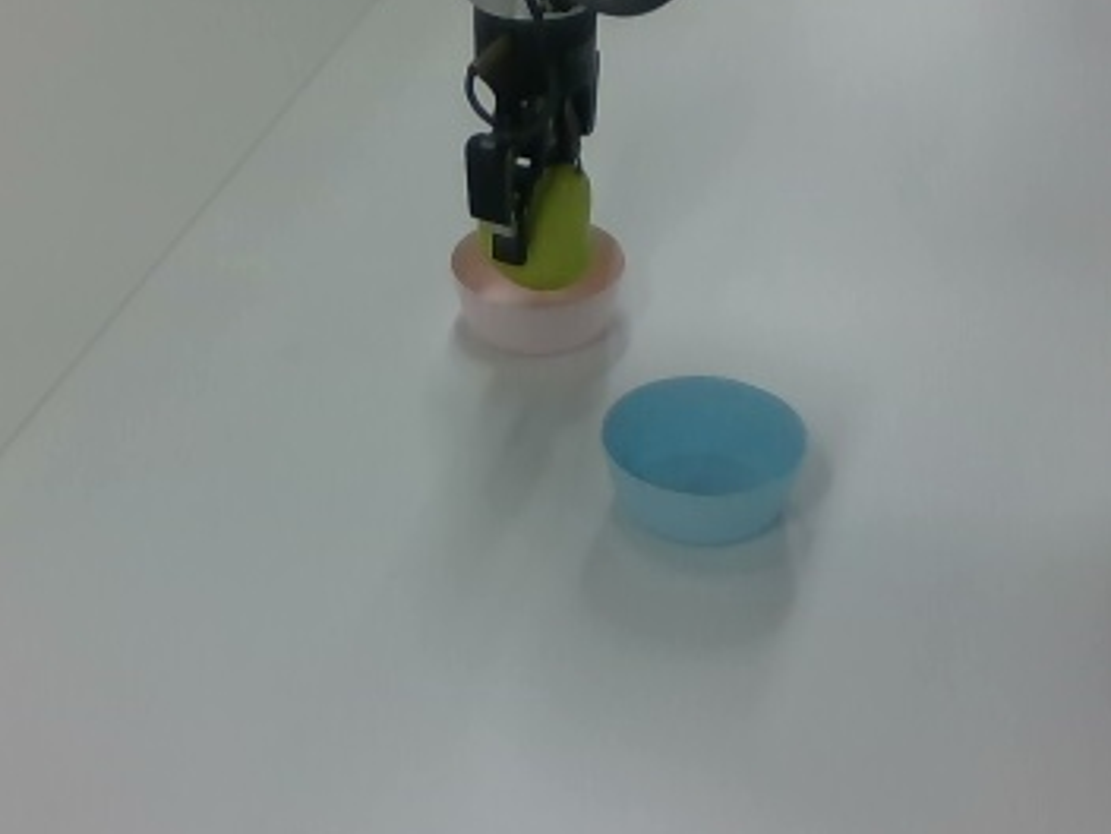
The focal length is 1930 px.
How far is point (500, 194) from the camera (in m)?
1.173
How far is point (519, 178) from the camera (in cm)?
119.7
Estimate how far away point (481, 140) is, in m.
1.161
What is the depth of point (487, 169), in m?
1.166
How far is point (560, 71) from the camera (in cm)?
115.1
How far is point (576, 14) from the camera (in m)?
1.147
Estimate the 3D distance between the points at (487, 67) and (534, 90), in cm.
3.3
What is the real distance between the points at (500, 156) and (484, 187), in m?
0.029
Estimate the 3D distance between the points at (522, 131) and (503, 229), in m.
0.072
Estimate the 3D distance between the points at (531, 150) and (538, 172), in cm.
1.4
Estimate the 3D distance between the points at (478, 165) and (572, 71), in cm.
8.0
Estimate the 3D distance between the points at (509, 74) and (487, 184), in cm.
6.8
